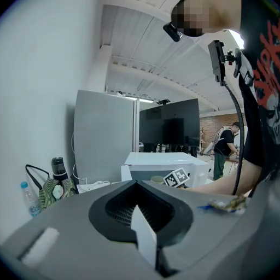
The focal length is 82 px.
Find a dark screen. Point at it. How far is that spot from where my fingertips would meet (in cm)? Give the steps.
Where the fingertips would meet: pixel (150, 176), depth: about 11.0 cm
Dark screen: pixel (168, 128), depth: about 138.1 cm
Ahead = object depth - fingertip depth = 138.1 - 11.0 = 127.1 cm
Right of the fingertips: about 40.0 cm
Down from the fingertips: about -22.8 cm
Straight-line distance = sqrt(ahead^2 + right^2 + down^2) = sqrt(127.1^2 + 40.0^2 + (-22.8)^2) = 135.2 cm
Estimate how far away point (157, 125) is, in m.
1.523
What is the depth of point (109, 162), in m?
0.659
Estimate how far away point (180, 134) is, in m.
1.239
